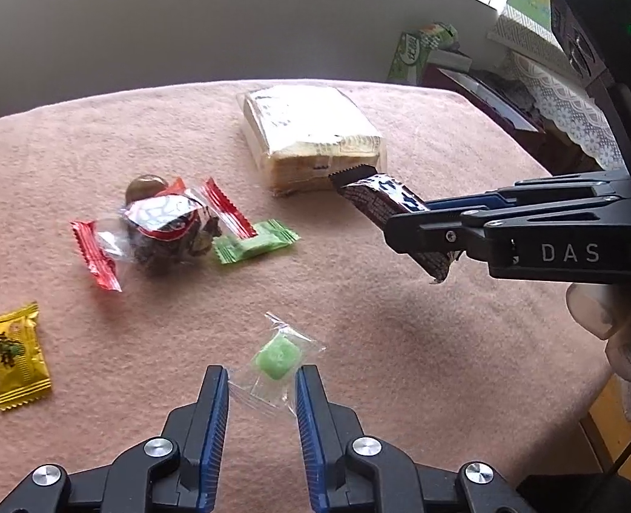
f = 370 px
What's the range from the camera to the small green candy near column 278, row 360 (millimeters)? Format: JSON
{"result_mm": 120}
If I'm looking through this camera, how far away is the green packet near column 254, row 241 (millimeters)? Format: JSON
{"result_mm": 200}
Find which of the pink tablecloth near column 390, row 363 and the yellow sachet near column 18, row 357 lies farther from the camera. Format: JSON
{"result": "pink tablecloth"}
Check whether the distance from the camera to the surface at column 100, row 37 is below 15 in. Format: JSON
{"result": false}
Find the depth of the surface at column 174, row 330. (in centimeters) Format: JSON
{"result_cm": 15.6}
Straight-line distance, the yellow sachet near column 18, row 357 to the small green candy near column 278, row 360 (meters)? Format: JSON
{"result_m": 0.112}
